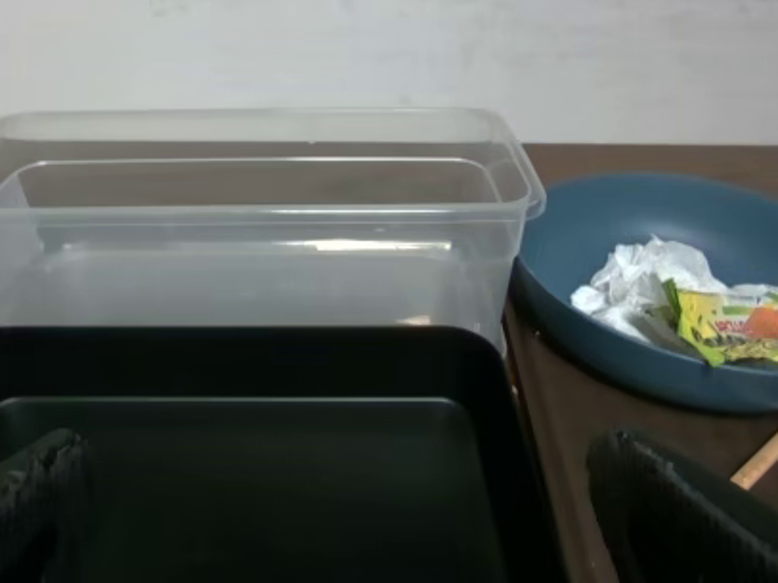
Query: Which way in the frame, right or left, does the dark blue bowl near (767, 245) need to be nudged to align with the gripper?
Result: left
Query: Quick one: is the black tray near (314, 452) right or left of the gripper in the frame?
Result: left
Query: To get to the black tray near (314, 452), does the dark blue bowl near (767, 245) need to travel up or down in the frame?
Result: down
